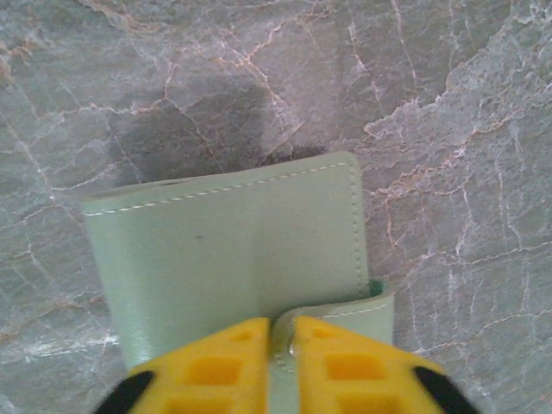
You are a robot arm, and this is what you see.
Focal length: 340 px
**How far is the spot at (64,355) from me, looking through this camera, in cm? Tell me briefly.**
The spot at (64,355) sits 10.6 cm from the camera.

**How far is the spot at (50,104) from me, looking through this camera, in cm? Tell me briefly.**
The spot at (50,104) sits 8.9 cm from the camera.

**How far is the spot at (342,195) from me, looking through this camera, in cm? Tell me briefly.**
The spot at (342,195) sits 9.6 cm from the camera.

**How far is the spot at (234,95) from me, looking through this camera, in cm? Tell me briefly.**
The spot at (234,95) sits 9.7 cm from the camera.

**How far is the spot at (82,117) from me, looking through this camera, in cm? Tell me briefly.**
The spot at (82,117) sits 9.1 cm from the camera.

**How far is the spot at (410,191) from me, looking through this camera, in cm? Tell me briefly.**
The spot at (410,191) sits 11.5 cm from the camera.

